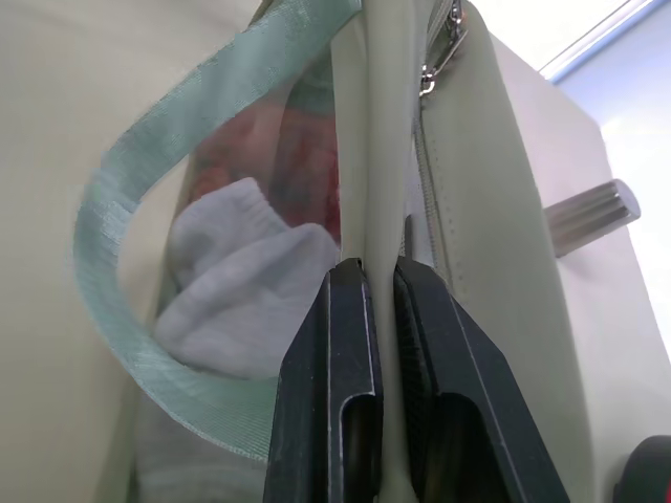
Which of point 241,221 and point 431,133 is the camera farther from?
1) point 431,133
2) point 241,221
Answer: 2
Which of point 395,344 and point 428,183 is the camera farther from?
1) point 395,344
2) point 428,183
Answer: 2
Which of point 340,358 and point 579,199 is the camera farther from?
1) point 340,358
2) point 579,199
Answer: 2
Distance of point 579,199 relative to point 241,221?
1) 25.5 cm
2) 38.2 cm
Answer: 2
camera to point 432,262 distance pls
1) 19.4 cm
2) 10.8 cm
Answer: 2
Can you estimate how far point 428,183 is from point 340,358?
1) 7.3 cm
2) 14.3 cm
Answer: 1
